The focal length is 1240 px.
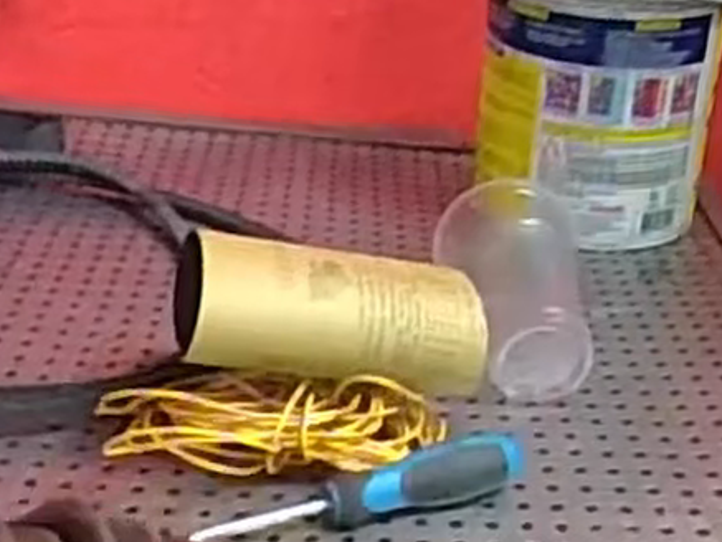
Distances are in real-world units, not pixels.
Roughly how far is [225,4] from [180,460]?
0.541 metres

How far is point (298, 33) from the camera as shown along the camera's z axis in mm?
1035

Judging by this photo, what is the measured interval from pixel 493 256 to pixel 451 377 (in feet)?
0.340

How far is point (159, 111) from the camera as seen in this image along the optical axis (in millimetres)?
1047

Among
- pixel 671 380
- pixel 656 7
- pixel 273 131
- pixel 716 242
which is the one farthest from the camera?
pixel 273 131

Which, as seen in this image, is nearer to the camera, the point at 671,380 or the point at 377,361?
the point at 377,361

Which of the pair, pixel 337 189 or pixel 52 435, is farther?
pixel 337 189

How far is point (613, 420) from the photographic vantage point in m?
0.665

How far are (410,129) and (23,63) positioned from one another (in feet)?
1.098

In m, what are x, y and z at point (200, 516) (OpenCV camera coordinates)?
(-0.073, 0.111, 0.565)

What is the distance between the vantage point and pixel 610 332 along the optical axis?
2.507ft

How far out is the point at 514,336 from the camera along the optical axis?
67.4 cm

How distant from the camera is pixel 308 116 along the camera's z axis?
3.447 feet

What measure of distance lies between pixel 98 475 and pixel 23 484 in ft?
0.112

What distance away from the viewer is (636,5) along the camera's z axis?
0.775 meters

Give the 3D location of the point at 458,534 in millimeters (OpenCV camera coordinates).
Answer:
(44, 120, 563)

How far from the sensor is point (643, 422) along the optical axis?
662 millimetres

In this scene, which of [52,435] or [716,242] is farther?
[716,242]

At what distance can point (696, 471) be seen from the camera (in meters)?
0.622

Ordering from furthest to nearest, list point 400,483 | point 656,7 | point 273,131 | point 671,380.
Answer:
point 273,131, point 656,7, point 671,380, point 400,483

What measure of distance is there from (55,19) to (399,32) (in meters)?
0.291

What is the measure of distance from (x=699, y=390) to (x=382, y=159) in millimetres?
376

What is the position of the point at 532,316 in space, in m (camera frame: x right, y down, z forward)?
(0.093, 0.025, 0.671)
